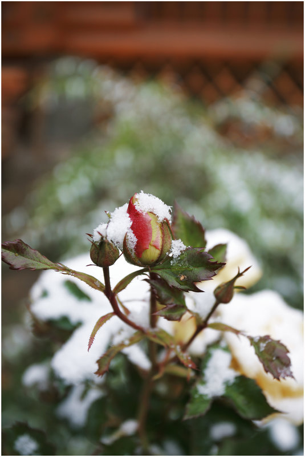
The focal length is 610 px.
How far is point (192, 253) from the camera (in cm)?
20.3
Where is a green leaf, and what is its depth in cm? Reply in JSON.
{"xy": [187, 269], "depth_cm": 20.2}
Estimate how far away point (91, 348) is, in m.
0.246
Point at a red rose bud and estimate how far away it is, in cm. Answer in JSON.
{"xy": [146, 237], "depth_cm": 19.7}
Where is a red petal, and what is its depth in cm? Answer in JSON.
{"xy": [140, 228], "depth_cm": 19.7}
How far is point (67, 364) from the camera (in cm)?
25.7
